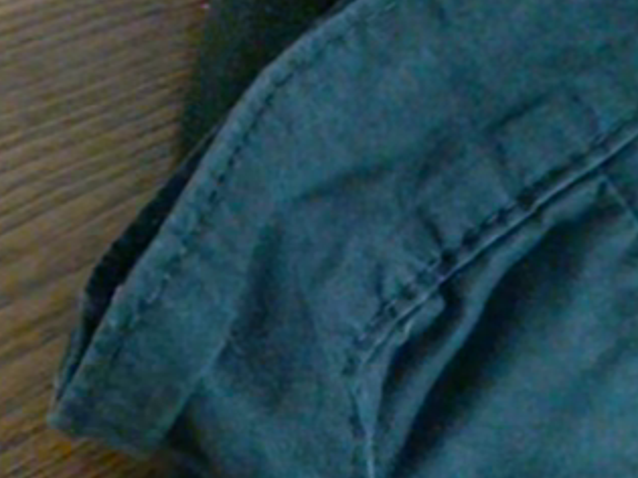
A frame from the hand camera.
Range to the point at (29, 369)? Round it.
Depth: 11 cm.
What is the depth value of the point at (43, 292)? Round it.
Its depth is about 11 cm.
Camera distance of the point at (65, 272)? Round it.
11 cm from the camera.
Along the viewing direction, how far away is the point at (13, 171)? Round it.
11 cm.
How far away does the point at (27, 140) sit from the point where this was shot? Round it.
The point at (27, 140) sits about 11 cm away.
Between the point at (13, 171) and the point at (29, 369), how far is it? Round it.
That's roughly 3 cm.
At what distance from the camera does the point at (104, 118) appear? Round it.
About 12 cm.
How much distance separates the camera from the point at (104, 169)? Round it.
12 cm, roughly.
